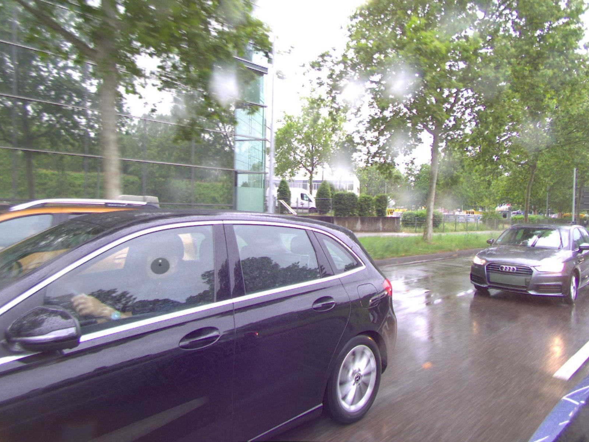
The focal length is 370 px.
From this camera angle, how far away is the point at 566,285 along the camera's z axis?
6.61 meters

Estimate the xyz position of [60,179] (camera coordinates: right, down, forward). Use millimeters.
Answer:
(-9923, -1687, 15101)

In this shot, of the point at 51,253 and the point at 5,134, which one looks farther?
the point at 5,134

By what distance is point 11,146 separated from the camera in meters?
13.9

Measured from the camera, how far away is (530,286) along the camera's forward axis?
667cm

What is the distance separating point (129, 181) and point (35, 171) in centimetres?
375

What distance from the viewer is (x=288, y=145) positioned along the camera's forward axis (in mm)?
39295

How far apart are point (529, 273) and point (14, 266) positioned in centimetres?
754

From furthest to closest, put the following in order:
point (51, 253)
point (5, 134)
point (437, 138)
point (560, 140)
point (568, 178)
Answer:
point (568, 178) → point (560, 140) → point (437, 138) → point (5, 134) → point (51, 253)

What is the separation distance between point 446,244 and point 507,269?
11379mm

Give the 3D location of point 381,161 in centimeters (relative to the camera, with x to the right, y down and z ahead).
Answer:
(499, -329, 2121)

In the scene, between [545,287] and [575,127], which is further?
[575,127]

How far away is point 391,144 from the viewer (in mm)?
20666

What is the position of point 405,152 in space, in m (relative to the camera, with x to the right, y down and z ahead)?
(6.03, -3.56, 20.02)

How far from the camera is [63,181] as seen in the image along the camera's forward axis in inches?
597

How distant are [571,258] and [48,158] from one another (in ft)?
57.3

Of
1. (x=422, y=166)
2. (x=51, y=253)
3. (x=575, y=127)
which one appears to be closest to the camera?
(x=51, y=253)

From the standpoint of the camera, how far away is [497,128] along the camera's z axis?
22.1m

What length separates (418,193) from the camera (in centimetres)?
4686

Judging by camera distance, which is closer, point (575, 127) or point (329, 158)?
point (575, 127)

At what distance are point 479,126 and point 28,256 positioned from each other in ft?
73.3

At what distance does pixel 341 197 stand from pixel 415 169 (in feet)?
84.8

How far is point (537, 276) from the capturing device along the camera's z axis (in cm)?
659
